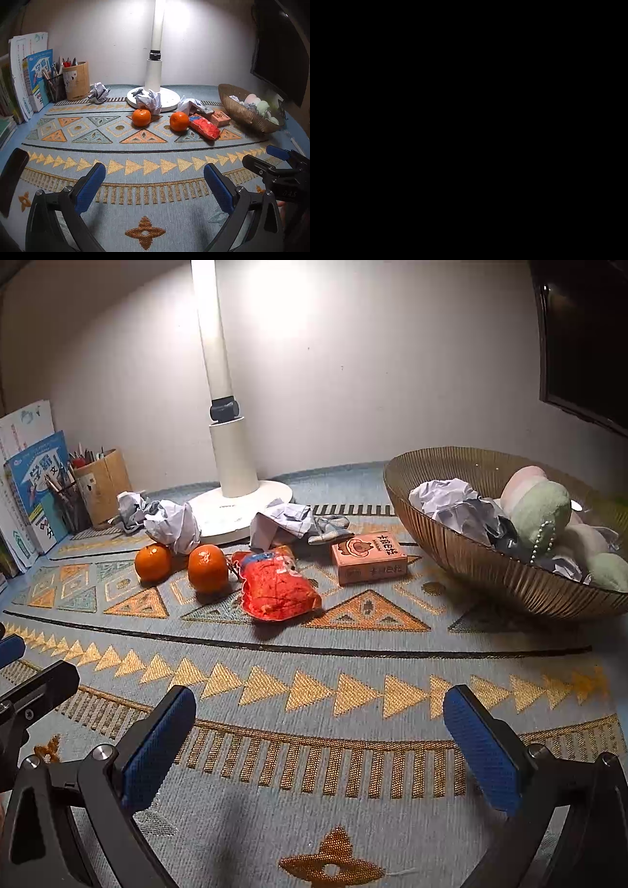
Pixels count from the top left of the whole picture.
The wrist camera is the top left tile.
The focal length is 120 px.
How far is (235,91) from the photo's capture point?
15.04 inches

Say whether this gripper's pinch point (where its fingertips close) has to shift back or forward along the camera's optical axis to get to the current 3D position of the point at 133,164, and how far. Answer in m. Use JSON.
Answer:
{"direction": "forward", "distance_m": 0.043}

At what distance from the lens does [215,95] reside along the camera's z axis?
43.1cm

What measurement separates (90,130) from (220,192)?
0.799 ft

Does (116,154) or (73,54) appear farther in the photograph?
(73,54)

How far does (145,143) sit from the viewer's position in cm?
21.1

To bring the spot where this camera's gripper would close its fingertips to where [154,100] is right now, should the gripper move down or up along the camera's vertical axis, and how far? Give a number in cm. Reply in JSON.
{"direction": "up", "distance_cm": 9.2}

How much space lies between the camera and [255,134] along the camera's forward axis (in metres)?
0.26

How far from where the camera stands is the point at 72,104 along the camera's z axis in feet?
1.01

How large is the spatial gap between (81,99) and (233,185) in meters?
0.43

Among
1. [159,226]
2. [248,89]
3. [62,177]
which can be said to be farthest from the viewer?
[248,89]

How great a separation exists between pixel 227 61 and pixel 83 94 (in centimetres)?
56.5

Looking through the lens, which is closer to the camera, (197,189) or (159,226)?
(159,226)

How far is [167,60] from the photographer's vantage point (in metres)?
0.37

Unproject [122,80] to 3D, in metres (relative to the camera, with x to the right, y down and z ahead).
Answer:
(-0.112, -0.180, 0.400)

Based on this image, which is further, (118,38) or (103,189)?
(118,38)

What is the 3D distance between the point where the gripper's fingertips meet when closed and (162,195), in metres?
0.05

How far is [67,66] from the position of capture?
261 mm

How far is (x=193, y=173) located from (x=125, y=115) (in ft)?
0.65

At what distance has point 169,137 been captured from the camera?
22.9cm

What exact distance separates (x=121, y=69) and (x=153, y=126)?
26.5 cm

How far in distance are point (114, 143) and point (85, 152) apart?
55 mm

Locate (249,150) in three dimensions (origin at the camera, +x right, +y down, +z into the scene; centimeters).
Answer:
(22.3, 5.0, 20.7)

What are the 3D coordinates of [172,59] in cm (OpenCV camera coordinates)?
(6.6, -24.7, 36.6)

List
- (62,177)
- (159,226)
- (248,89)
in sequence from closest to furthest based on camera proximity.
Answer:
(159,226), (62,177), (248,89)

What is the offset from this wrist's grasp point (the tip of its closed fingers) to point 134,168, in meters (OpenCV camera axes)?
(-0.029, 0.023, 0.038)

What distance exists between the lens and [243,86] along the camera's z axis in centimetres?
43.1
